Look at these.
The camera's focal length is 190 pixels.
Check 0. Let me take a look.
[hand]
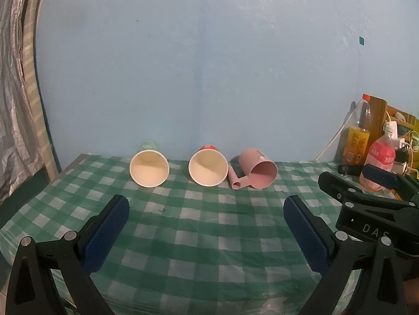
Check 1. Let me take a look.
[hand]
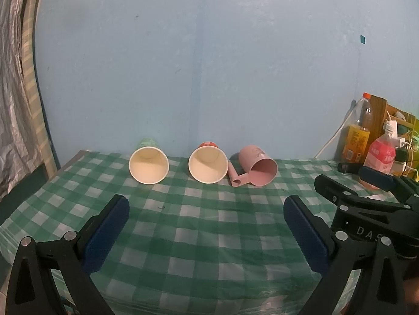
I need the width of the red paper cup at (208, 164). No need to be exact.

4 inches.

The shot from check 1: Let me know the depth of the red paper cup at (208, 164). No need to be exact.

17 inches.

